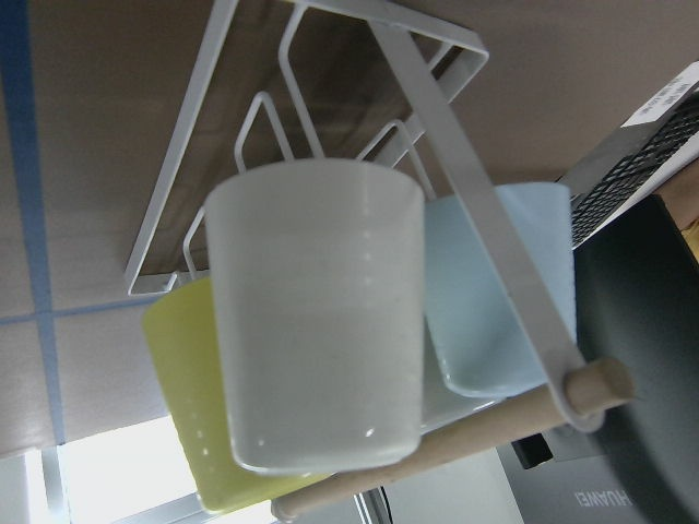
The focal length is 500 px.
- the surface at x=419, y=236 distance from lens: 15.2 centimeters.
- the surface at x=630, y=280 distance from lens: 51.8 centimeters.
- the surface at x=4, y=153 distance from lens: 21.1 centimeters.
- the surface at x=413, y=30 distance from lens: 21.4 centimeters.
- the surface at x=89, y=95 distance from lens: 20.1 centimeters.
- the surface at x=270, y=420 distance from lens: 13.2 centimeters.
